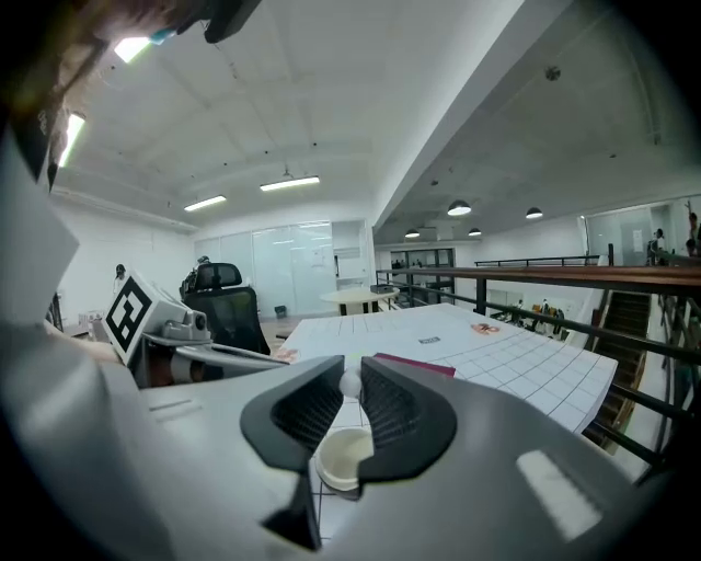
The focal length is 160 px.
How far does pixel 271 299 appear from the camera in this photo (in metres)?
4.045

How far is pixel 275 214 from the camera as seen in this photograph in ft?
12.722

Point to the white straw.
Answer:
(348,385)

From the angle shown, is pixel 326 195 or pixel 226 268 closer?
pixel 226 268

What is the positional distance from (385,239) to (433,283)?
104.30 inches

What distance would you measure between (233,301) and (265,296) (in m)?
3.352

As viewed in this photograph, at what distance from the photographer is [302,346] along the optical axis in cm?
62.8

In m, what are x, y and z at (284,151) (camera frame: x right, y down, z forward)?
(-1.467, -2.664, 2.868)

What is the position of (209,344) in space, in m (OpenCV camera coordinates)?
(-0.163, 0.077, 0.145)

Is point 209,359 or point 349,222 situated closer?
point 209,359

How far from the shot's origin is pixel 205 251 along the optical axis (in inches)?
151.28

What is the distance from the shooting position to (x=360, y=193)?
391.9 centimetres

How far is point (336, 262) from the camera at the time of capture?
14.550ft

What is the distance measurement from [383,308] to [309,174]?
12.363 ft

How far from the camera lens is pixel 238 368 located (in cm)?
11.1

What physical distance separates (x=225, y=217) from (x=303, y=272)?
9.224ft

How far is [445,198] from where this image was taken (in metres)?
4.540

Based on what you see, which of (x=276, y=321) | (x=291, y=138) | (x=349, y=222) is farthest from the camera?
(x=349, y=222)
